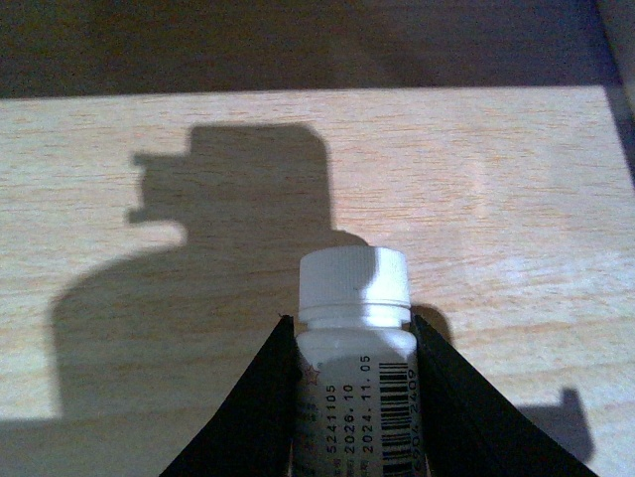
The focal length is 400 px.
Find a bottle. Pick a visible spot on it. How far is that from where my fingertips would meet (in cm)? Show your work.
Where the fingertips would meet: at (348, 332), depth ≈ 10.0 cm
Bottle: at (358, 426), depth ≈ 7.5 cm
Ahead = object depth − fingertip depth = 7.5 − 10.0 = -2.5 cm
Right of the fingertips ≈ 0.0 cm
Down from the fingertips ≈ 1.3 cm
Distance = √(ahead² + right² + down²) = √((-2.5)² + 0.0² + 1.3²) = 2.8 cm
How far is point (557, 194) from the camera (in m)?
0.136
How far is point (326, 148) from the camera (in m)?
0.137
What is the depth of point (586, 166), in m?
0.139
